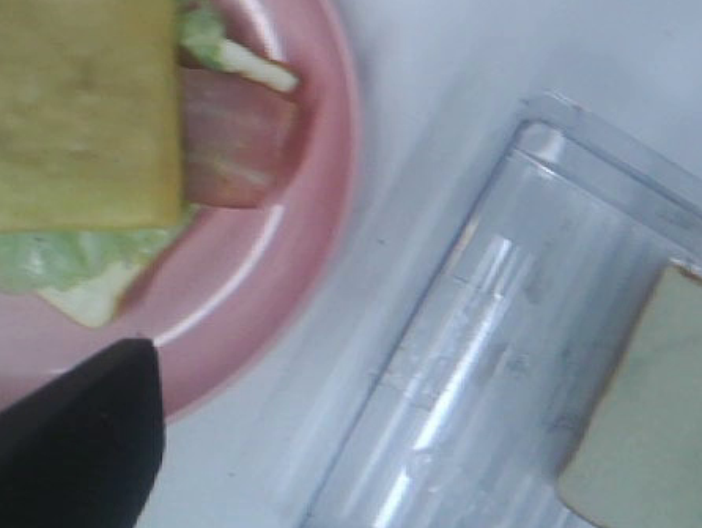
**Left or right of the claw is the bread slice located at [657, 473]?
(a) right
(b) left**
a

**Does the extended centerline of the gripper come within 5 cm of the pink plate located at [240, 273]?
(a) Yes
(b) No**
b

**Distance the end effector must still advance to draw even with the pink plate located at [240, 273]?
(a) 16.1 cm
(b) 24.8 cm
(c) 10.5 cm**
a

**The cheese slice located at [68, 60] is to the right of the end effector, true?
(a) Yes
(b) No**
b

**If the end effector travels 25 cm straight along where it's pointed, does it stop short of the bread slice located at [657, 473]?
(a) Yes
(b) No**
b

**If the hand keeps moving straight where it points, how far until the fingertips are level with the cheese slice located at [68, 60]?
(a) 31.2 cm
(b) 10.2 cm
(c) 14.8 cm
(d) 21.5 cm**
c

